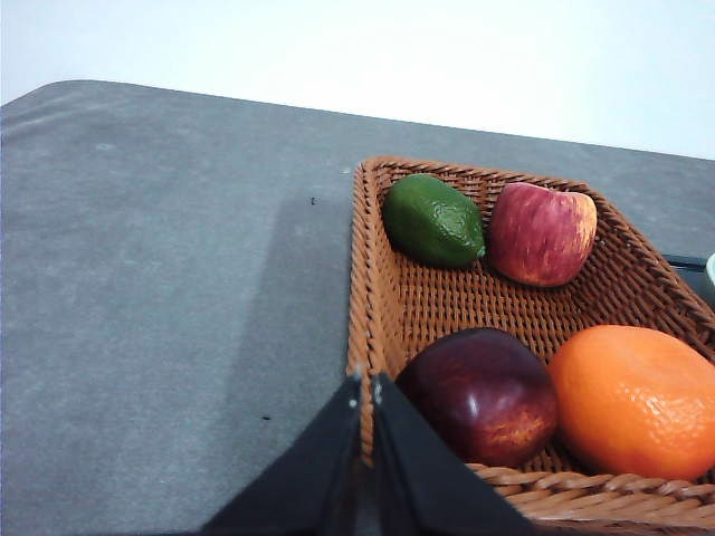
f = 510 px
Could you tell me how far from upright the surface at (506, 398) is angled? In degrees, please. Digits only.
59
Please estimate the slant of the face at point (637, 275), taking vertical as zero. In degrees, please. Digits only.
26
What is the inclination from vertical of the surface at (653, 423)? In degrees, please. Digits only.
45
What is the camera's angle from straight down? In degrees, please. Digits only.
57
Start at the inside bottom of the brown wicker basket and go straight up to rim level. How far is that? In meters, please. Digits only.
0.056
